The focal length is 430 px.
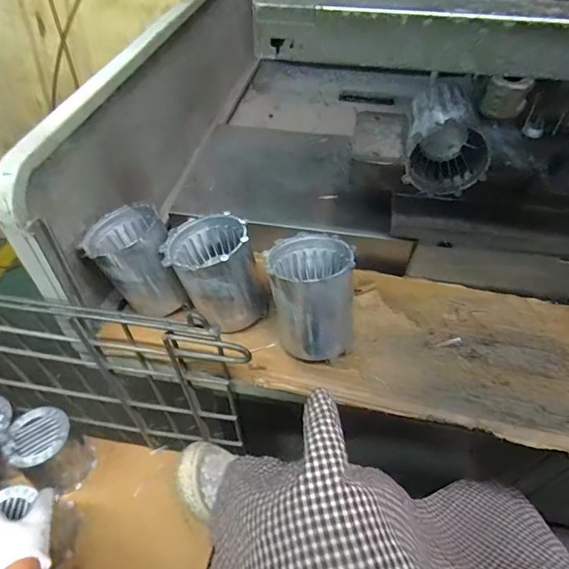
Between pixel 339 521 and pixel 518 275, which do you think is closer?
pixel 339 521

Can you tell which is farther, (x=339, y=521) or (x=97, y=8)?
(x=97, y=8)

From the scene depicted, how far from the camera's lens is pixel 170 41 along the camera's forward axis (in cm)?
63.8

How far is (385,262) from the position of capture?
24.71 inches

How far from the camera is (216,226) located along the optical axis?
51.3 cm

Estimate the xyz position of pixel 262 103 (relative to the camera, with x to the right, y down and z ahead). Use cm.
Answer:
(-5.3, -44.1, 104.2)

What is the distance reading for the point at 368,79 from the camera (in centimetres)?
112.4

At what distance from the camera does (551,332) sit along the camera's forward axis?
54.1 centimetres

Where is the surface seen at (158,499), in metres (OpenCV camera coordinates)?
(-0.191, 0.325, 0.648)

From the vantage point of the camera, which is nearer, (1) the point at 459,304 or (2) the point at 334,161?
(1) the point at 459,304

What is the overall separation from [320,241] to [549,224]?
12.85 inches

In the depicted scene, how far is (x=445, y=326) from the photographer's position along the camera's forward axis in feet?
1.783

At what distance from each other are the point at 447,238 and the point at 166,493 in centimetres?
54.9

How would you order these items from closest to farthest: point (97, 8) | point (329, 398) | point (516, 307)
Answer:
point (329, 398)
point (516, 307)
point (97, 8)

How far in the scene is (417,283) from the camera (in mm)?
585

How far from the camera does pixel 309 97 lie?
1098 millimetres

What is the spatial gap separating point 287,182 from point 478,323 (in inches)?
13.25

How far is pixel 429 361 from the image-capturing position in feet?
1.657

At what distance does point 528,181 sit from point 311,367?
1.195ft

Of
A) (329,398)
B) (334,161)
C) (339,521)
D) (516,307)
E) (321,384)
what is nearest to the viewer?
(339,521)

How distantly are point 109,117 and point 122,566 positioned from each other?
60.9 centimetres

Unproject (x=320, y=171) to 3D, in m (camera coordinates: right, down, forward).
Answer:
(0.055, -0.174, 0.661)

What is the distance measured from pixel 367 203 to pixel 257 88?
0.718 meters
